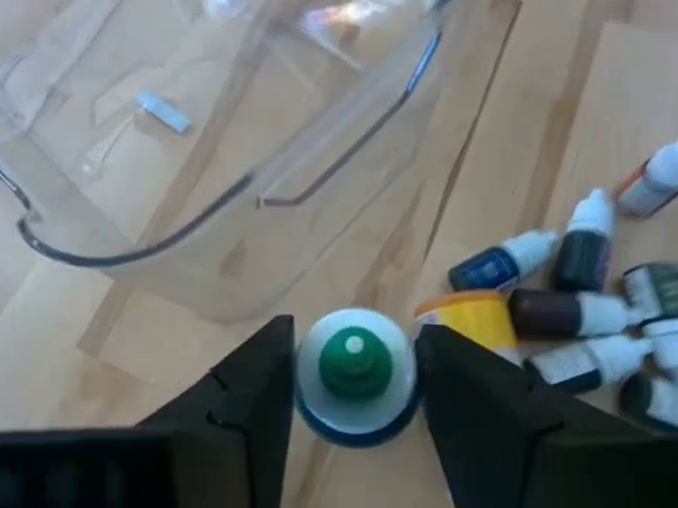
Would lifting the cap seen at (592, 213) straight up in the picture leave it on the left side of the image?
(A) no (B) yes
A
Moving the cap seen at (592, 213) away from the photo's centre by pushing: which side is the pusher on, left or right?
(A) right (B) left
B
